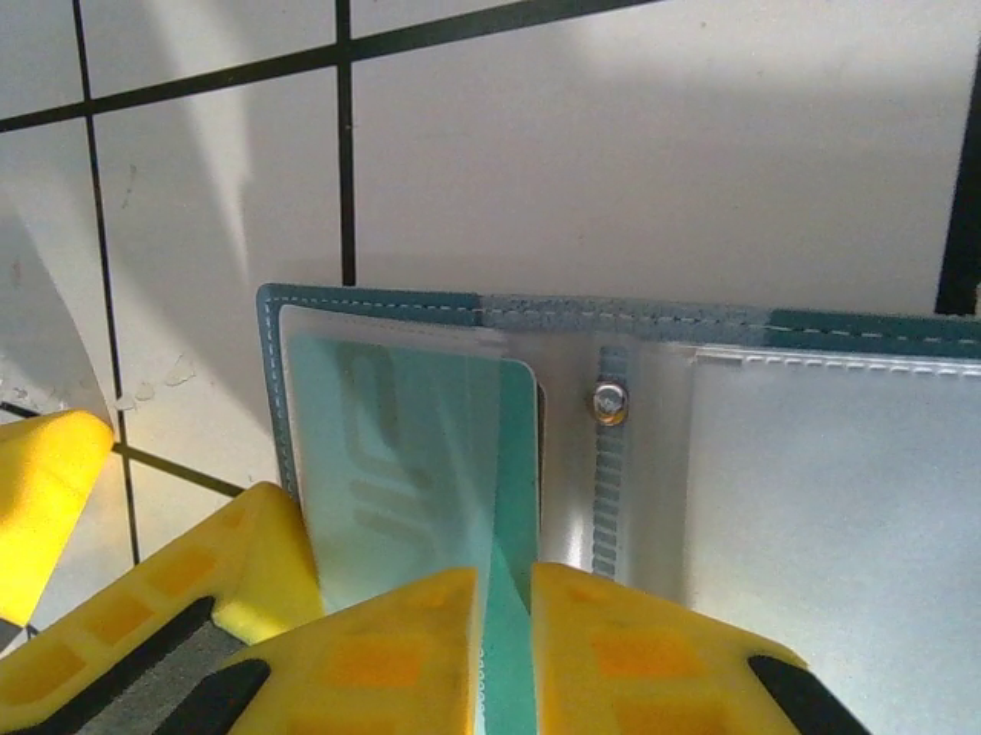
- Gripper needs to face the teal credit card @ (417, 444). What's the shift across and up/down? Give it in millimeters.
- Relative to where the gripper currently aims, the teal credit card @ (417, 444) lies 15mm to the left and 13mm up.
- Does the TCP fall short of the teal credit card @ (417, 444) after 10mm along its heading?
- Yes
